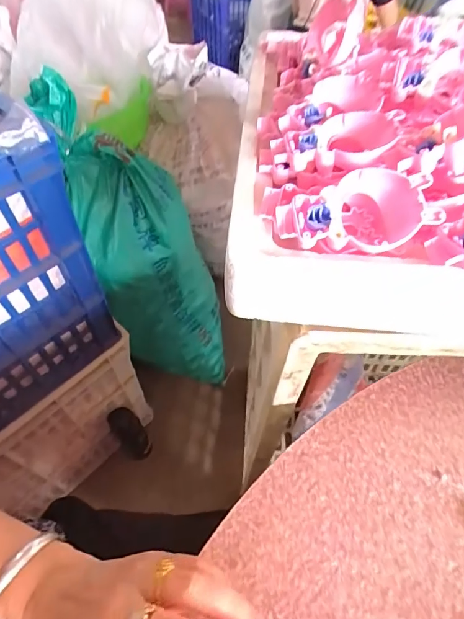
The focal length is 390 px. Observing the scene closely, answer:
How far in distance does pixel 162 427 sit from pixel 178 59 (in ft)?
3.042

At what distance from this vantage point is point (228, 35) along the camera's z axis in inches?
84.18

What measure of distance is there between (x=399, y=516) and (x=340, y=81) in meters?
0.370

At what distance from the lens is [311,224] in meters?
0.258

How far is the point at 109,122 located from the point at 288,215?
0.748m

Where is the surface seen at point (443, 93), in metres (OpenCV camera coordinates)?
(0.187, -0.191, 0.343)

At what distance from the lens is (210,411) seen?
3.644 ft

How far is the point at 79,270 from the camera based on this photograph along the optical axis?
0.579m

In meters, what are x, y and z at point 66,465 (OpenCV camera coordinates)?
(-0.414, 0.389, 0.965)

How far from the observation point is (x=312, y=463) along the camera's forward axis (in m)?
0.317

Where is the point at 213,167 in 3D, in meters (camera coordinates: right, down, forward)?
(-0.045, -0.341, 0.931)

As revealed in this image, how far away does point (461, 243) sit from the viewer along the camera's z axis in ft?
0.808

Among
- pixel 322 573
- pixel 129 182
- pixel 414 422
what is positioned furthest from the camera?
pixel 129 182

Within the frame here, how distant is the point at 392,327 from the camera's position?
27.4 centimetres

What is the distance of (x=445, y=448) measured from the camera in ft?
1.073

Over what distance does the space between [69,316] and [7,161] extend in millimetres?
283

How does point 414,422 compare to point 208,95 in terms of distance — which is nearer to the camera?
point 414,422

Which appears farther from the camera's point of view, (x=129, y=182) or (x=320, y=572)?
(x=129, y=182)

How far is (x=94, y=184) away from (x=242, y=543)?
0.652 meters

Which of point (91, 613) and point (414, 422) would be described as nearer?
point (91, 613)

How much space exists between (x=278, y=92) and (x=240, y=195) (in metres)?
0.161

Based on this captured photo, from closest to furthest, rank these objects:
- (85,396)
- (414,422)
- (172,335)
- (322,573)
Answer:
(322,573)
(414,422)
(85,396)
(172,335)

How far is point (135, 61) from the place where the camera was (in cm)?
97.6
